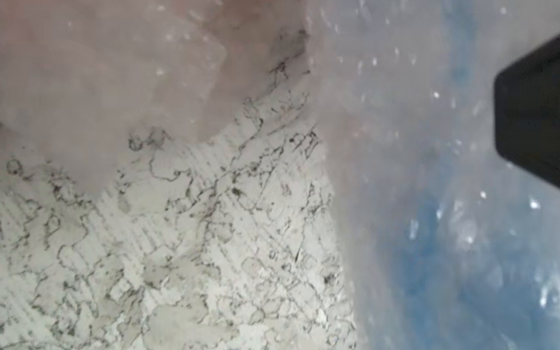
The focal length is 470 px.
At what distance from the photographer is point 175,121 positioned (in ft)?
0.589

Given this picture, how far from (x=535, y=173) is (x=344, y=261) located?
0.115 meters

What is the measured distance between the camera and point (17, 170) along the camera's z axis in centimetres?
19.3

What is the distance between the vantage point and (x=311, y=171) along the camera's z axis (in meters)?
0.177

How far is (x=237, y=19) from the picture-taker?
0.544 ft

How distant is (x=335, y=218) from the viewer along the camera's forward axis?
0.180m

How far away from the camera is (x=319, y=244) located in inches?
7.24

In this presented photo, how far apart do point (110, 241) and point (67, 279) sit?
21 mm

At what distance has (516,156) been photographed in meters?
0.077

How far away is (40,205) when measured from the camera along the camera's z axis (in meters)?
0.196

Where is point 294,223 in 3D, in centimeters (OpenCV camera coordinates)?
(0.8, 1.7, 18.3)

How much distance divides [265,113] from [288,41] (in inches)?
1.02

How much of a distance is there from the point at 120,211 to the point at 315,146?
7.4 centimetres

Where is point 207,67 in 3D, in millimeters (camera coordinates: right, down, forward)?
(-23, -36, 172)

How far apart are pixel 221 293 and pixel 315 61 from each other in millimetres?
90

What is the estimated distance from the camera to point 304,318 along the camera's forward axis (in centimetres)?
19.3

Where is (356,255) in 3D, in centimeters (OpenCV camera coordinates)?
(3.1, 2.9, 18.2)

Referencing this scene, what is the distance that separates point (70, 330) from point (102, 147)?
0.068 metres
